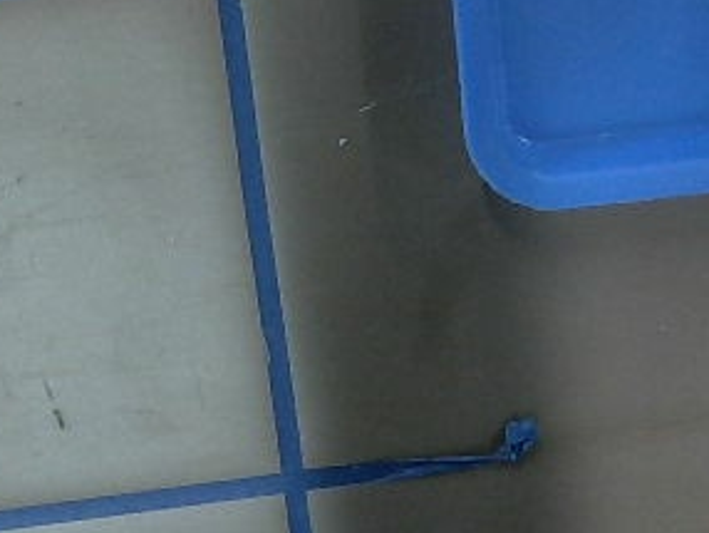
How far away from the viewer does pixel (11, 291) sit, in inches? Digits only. 19.7
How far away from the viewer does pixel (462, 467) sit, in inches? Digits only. 21.3
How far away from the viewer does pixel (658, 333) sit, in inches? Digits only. 21.0
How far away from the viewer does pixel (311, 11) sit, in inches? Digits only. 19.1
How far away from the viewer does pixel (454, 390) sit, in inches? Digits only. 20.9
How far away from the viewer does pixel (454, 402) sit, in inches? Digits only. 21.0
